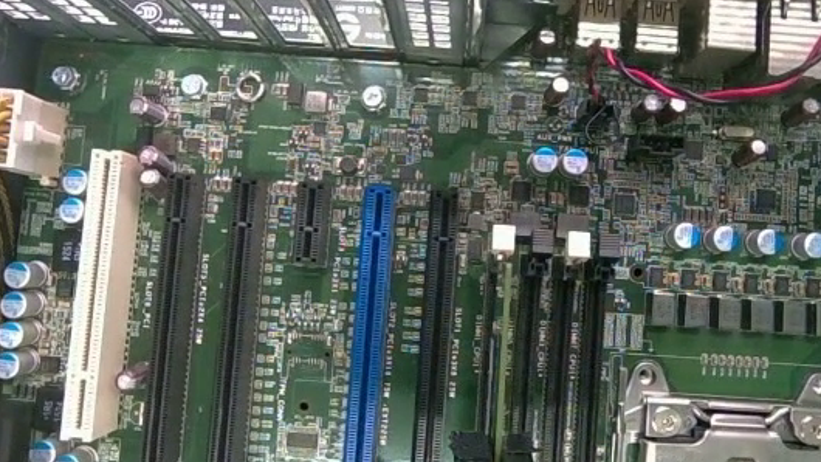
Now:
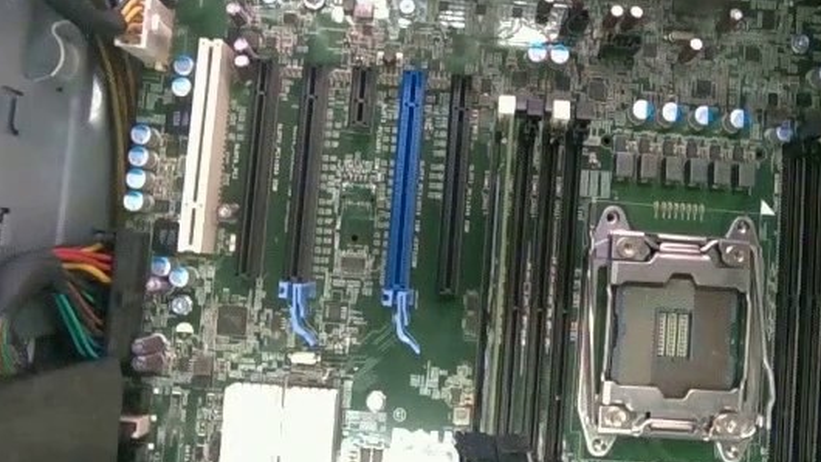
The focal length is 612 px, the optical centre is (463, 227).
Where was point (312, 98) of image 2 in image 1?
[243, 226]
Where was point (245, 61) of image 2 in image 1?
[154, 177]
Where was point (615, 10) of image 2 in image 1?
[650, 103]
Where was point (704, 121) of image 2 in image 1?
[769, 250]
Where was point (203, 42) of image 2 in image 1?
[97, 154]
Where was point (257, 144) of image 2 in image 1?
[171, 289]
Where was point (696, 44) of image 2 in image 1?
[759, 146]
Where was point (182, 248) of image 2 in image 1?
[66, 435]
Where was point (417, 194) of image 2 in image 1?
[386, 347]
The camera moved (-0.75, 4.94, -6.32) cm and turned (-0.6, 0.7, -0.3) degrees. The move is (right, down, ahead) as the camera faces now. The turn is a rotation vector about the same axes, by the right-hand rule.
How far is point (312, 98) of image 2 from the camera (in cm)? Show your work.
In image 1: (243, 226)
Lens distortion: small
Without the rotation = (243, 226) rotated by (0.6, -0.7, 0.3) degrees = (235, 218)
Disparity in y = 218 - 98 = 120 px
Pixels from centre = 218 - 227 = -9 px
Depth = (focal length × move down - pixels from centre × move ahead) / disparity = (612 × 4.94 - (-9) × (-6.32)) / 120 = (3023.28 - 56.88) / 120 = 2966.4 / 120 = 24.7 cm
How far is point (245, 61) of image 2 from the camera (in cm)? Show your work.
In image 1: (154, 177)
Lens distortion: small
Without the rotation = (154, 177) rotated by (0.6, -0.7, 0.3) degrees = (145, 169)
Disparity in y = 169 - 61 = 108 px
Pixels from centre = 169 - 227 = -58 px
Depth = (focal length × move down - pixels from centre × move ahead) / disparity = (612 × 4.94 - (-58) × (-6.32)) / 108 = (3023.28 - 366.56) / 108 = 2656.72 / 108 = 24.6 cm
